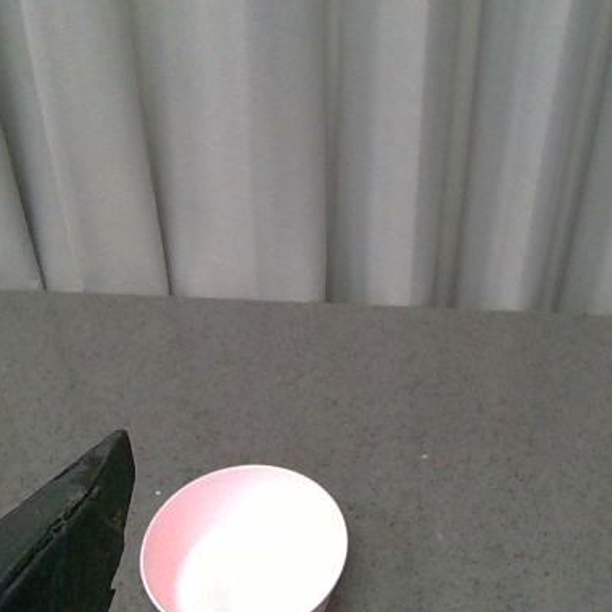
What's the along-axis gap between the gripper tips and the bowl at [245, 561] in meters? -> 0.206 m
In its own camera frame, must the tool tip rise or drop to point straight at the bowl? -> Down
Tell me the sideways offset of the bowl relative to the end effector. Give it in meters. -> Left by 0.065 m
